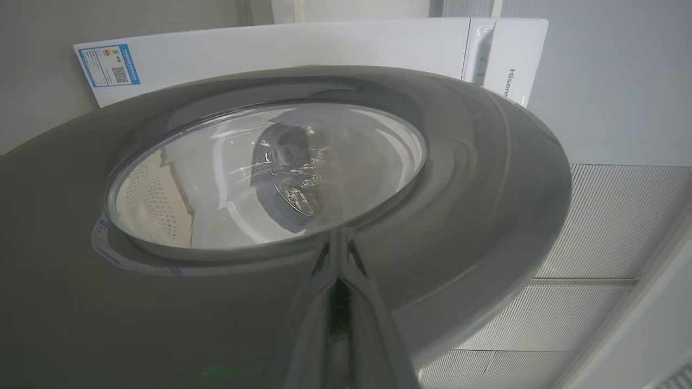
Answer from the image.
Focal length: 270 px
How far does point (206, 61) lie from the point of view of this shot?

43.7 cm.

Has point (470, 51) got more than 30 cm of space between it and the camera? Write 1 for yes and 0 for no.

1

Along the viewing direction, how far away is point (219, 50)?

42.7 cm.

